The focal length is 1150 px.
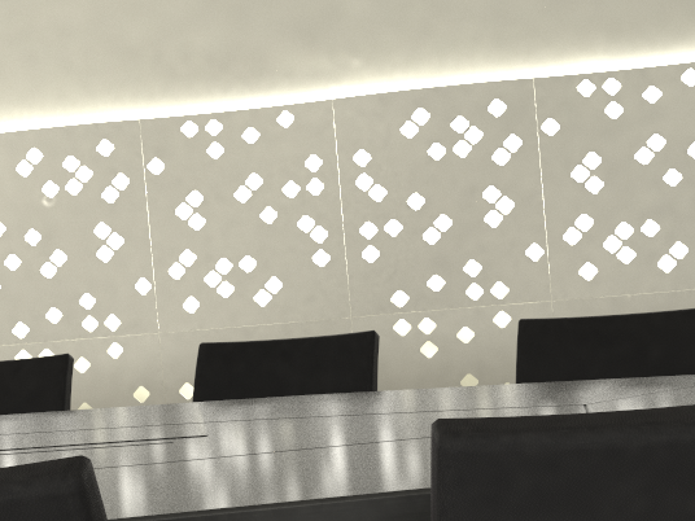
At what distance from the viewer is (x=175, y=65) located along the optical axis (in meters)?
3.60

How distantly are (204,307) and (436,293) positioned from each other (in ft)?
2.30

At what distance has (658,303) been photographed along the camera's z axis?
327cm

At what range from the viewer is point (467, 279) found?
3393 millimetres

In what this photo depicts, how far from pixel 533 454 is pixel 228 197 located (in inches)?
109

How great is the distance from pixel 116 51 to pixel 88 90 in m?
0.15

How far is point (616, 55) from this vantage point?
11.1 ft

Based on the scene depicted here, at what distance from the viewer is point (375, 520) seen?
3.57 ft

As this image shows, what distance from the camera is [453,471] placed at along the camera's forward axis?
80cm

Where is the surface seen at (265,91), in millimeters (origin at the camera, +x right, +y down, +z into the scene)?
(-250, -515, 3552)

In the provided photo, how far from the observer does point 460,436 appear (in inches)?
31.4

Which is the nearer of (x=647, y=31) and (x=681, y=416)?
(x=681, y=416)

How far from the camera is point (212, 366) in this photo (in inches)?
99.0

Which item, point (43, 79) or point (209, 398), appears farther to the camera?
point (43, 79)

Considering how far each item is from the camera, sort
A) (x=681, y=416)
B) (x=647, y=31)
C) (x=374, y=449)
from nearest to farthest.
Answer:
(x=681, y=416) < (x=374, y=449) < (x=647, y=31)

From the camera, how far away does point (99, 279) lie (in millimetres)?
3569

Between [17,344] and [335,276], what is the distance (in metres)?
1.03

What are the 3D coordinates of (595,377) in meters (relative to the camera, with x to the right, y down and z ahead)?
(0.49, 0.23, 2.25)

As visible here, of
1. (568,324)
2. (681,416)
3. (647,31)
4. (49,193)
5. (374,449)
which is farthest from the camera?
(49,193)

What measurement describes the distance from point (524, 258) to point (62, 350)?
1451 mm

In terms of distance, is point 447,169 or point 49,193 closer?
point 447,169

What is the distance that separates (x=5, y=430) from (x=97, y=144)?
1692 mm

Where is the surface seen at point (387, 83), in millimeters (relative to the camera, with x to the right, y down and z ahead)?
(120, -532, 3491)
